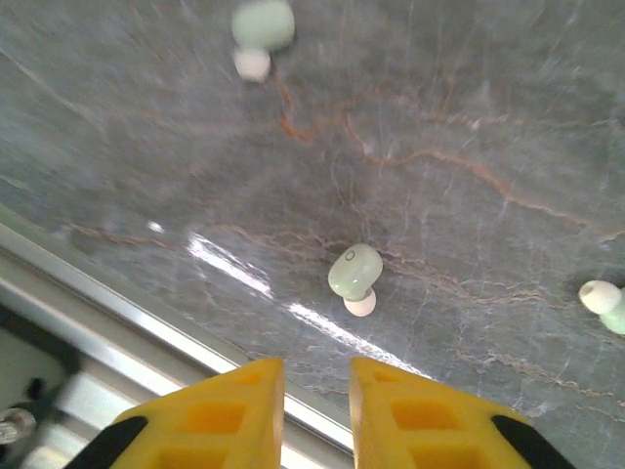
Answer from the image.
**Question:** Pixel [545, 324] closer than 370 mm to the lens? Answer yes or no.
**Answer:** Yes.

**Question:** what depth is pixel [503, 114] at
**Answer:** The distance between the lens and pixel [503, 114] is 138 mm.

**Question:** How far back from the lens is pixel [250, 58]?
**Answer:** The distance from the camera to pixel [250, 58] is 130 mm.

**Question:** I need to know if pixel [218, 415] is closer than 100 mm to the camera. Answer yes or no.
**Answer:** Yes.

**Question:** Depth estimate for pixel [356, 301], please.
**Answer:** Relative to the camera, pixel [356, 301] sits at a depth of 142 mm.

**Question:** Along the viewing direction, how far away is pixel [520, 153]?
**Answer:** Looking through the camera, pixel [520, 153] is about 141 mm away.

**Question:** What's the distance to pixel [332, 168] from the camera position?
**Answer:** The camera's distance to pixel [332, 168] comes out to 144 mm.

